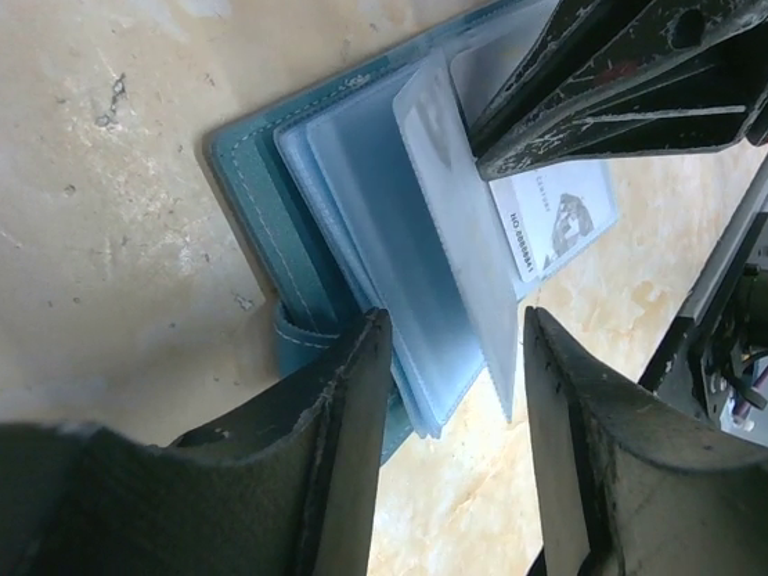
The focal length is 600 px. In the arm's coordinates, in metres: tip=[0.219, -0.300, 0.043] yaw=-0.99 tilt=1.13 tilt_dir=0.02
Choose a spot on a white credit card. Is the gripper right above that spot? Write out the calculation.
White credit card: pixel (554, 201)
Where the gripper would land: (366, 311)
Offset right in the image ≈ 0.080 m
Offset up in the image ≈ 0.035 m
Image right, in the arm's axes = (cos(yaw), sin(yaw)) = (cos(-0.99), sin(-0.99)) = (0.549, -0.836)
Image up, in the arm's axes = (-sin(yaw), cos(yaw)) = (0.836, 0.549)
Move = offset right * image right + offset up * image up = 0.080 * (0.549, -0.836) + 0.035 * (0.836, 0.549) = (0.073, -0.048) m
Goal = tip + move = (0.219, -0.300) + (0.073, -0.048) = (0.292, -0.348) m
Length of the move = sqrt(0.073^2 + (-0.048)^2) = 0.087 m
Lined up (within 0.02 m)? 0.087 >= 0.02, so no
